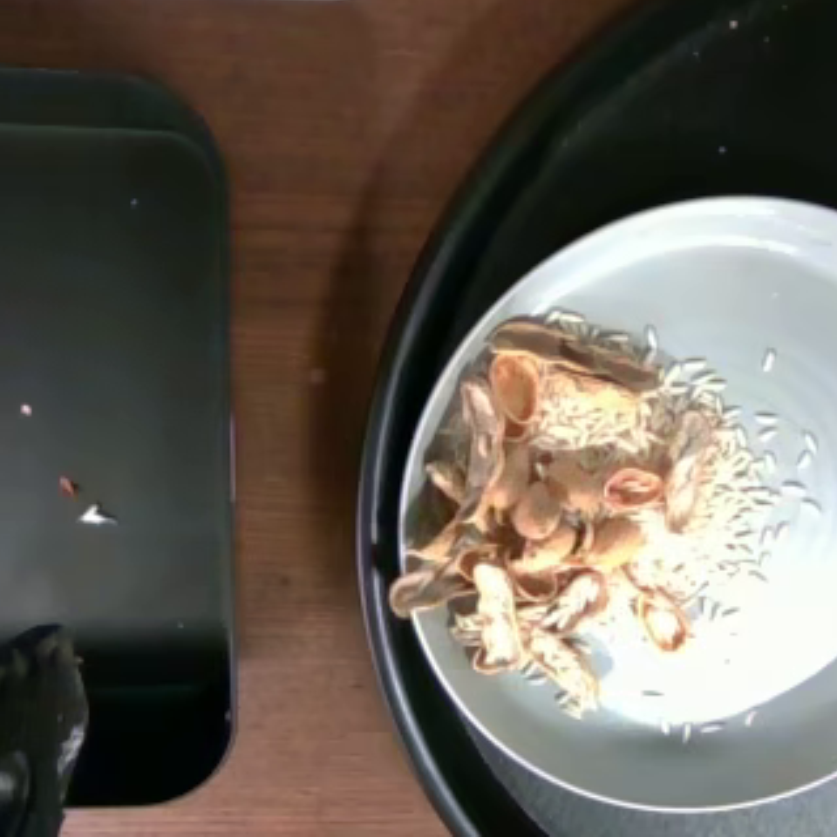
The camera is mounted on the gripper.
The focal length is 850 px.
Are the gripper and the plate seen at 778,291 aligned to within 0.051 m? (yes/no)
no
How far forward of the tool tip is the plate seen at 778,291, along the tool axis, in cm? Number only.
16.5
